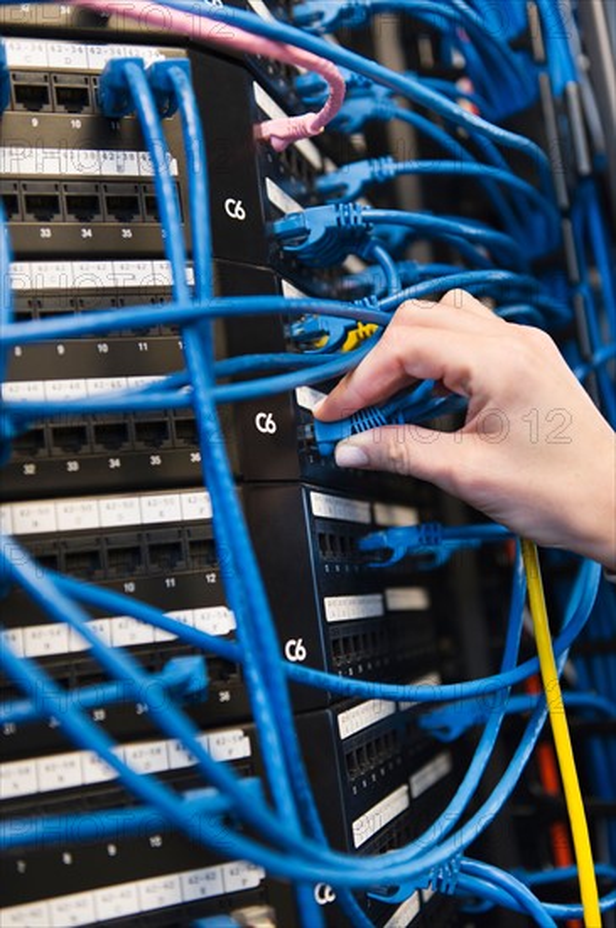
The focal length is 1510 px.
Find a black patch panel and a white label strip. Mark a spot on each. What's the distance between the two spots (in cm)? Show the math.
Black patch panel: pixel (333, 591), depth ≈ 64.2 cm
White label strip: pixel (91, 275), depth ≈ 59.7 cm
Difference across the image ≈ 16.1 cm
Depth difference = 64.2 − 59.7 = 4.5 cm
Distance = √(difference across the image² + depth difference²) = √(16.1² + 4.5²) = 16.7 cm
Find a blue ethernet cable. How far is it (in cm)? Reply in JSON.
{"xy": [203, 387], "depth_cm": 53.3}
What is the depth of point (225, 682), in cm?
60.1
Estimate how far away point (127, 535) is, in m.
0.591
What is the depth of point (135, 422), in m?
0.600
